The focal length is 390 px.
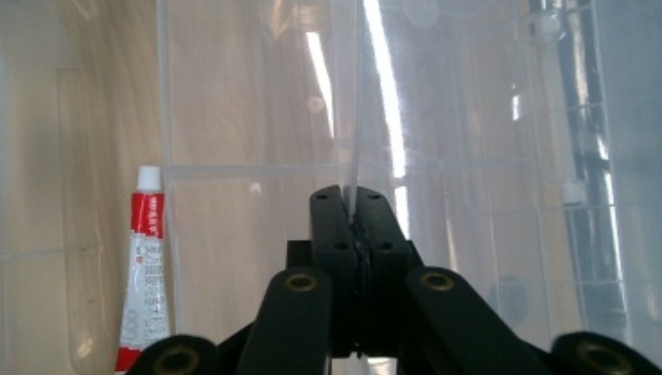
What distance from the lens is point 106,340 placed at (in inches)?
9.65

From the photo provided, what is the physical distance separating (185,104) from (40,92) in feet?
0.30

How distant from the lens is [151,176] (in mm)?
252

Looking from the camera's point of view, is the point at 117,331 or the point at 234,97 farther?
the point at 234,97

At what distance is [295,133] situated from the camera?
30.4 cm

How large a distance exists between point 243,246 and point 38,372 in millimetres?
146

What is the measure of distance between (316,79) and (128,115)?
5.65 inches

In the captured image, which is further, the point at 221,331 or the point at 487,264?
the point at 487,264

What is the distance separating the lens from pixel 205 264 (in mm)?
273

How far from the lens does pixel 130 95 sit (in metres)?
0.27

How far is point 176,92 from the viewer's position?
0.907ft

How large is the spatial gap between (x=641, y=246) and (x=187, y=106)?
1.427ft

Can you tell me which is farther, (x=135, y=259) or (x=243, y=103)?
(x=243, y=103)

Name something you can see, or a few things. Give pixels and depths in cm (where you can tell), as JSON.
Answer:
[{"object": "small red-and-white tube", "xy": [146, 271], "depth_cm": 24.9}, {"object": "clear sheet", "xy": [354, 83]}]

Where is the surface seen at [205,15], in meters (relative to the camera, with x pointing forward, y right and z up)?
(0.289, -0.095, 0.130)

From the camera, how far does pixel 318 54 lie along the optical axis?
1.043ft

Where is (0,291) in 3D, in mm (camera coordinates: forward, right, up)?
(227, -202, -64)

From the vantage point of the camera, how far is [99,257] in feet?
0.82
